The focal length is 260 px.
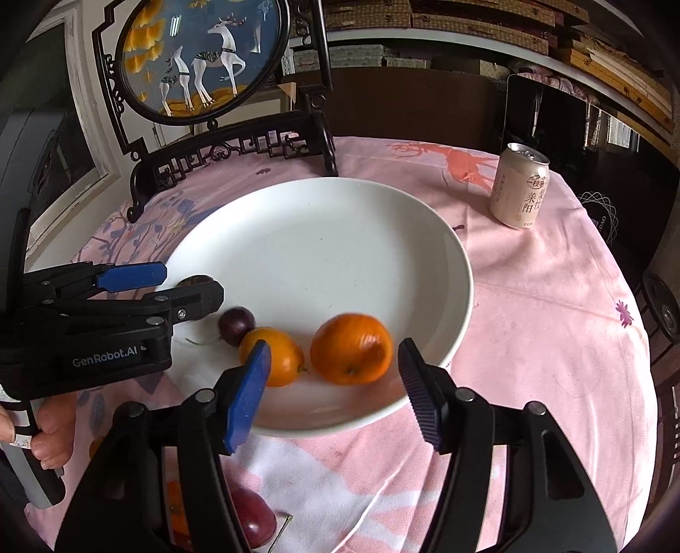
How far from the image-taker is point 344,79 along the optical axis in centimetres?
82.8

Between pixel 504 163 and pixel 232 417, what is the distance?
1.027 feet

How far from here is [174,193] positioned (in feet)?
1.29

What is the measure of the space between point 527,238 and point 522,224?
0.02 metres

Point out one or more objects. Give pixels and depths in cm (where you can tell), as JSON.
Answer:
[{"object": "yellow-orange fruit", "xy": [276, 356]}, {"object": "red fruit", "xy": [250, 518]}, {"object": "pale drink can", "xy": [518, 192], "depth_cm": 21.9}, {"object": "orange", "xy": [350, 348], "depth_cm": 13.0}]

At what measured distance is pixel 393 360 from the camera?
0.15 metres

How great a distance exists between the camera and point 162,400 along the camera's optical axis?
5.99 inches

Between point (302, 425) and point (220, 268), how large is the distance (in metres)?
0.17

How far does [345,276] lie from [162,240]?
261mm

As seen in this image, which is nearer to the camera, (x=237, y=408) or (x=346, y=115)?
(x=237, y=408)

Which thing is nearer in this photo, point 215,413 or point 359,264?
point 215,413

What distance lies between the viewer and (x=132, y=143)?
326 millimetres

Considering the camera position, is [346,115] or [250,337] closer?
[250,337]

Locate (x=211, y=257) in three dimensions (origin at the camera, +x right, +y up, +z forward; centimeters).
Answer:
(-12.4, 2.1, 24.0)

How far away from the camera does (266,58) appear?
11.08 inches

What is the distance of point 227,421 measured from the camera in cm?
6.6

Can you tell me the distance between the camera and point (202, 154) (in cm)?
38.5

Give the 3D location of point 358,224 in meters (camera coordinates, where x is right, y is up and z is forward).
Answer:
(0.022, 0.053, 0.258)
